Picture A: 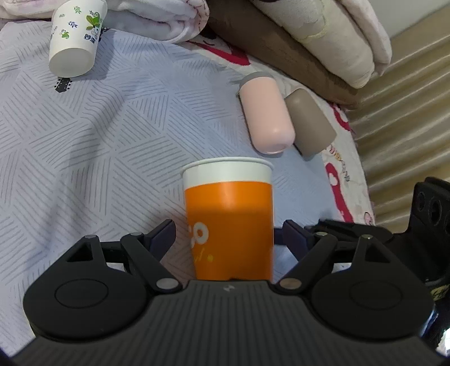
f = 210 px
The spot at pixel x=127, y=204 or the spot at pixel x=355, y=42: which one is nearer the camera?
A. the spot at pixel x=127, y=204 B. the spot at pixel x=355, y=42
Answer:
A.
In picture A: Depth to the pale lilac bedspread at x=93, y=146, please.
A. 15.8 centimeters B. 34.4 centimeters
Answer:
A.
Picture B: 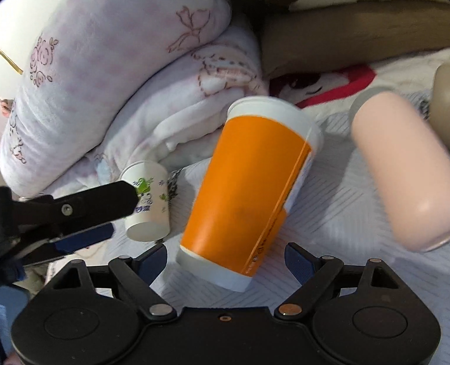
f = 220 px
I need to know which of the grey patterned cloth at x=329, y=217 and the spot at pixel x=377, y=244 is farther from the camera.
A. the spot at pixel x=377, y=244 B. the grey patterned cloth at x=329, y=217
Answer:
B.
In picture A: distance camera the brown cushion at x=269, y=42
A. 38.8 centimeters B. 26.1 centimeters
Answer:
A.
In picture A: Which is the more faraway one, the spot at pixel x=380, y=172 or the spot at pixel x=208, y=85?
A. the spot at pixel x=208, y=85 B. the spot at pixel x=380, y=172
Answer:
B.
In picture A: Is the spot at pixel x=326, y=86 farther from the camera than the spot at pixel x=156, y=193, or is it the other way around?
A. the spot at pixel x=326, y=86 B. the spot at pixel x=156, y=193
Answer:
A.
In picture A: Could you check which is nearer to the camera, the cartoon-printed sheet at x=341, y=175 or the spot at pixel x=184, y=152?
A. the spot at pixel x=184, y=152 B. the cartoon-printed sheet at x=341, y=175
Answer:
A.
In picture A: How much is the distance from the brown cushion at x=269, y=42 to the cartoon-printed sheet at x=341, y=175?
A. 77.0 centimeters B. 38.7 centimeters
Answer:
B.
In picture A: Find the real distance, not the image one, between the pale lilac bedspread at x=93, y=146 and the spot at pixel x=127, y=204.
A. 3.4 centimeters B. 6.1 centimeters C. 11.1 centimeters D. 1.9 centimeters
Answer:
B.
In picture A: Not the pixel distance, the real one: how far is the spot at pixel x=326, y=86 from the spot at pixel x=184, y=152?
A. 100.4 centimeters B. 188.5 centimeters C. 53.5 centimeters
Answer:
C.
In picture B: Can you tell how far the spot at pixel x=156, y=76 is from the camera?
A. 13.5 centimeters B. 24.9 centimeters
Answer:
B.
